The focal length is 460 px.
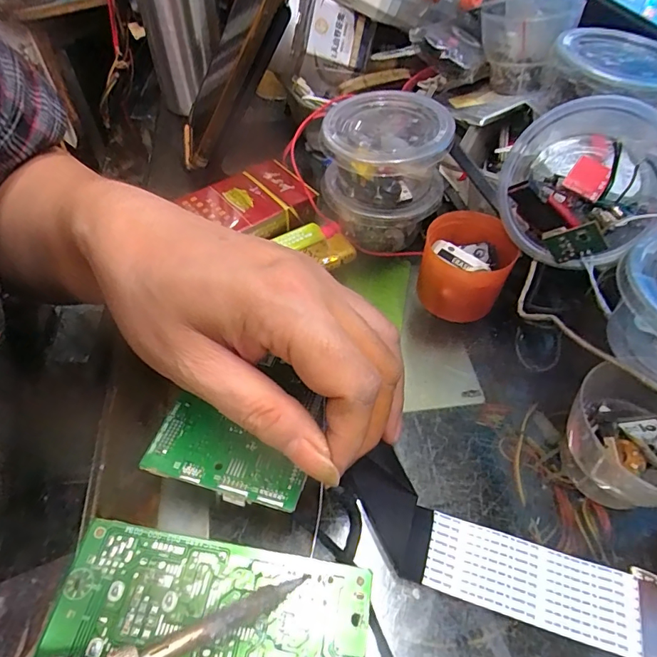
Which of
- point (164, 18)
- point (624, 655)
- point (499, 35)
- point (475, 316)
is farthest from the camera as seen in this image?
point (164, 18)

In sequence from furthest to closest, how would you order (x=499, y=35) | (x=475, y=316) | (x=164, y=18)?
(x=164, y=18) > (x=499, y=35) > (x=475, y=316)

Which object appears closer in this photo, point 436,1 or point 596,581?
point 596,581

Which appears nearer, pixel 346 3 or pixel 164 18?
pixel 346 3

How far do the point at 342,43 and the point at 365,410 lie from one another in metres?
0.29

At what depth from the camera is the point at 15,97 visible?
273mm

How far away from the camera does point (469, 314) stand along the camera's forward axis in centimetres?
27.9

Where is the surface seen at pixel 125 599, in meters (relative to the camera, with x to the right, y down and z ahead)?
(-0.074, 0.099, 0.168)

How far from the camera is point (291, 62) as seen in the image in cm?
35.6

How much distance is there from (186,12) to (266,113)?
0.10 metres

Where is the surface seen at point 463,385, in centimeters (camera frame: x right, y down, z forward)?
(8.6, 3.6, 29.4)

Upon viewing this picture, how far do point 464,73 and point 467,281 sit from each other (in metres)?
0.15

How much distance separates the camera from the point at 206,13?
1.241ft

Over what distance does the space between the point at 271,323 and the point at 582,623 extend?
0.18m

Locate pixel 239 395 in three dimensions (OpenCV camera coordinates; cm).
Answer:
(-3.4, 2.5, 17.4)

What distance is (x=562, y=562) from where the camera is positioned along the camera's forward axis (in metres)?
0.20

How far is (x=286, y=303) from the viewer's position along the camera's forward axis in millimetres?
165

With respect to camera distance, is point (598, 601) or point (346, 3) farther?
point (346, 3)

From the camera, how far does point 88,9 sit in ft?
2.16

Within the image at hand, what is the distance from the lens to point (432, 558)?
20.2cm

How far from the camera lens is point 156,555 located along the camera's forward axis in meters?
0.18

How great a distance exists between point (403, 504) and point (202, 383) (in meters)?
0.11

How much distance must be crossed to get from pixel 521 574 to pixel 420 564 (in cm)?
4.4
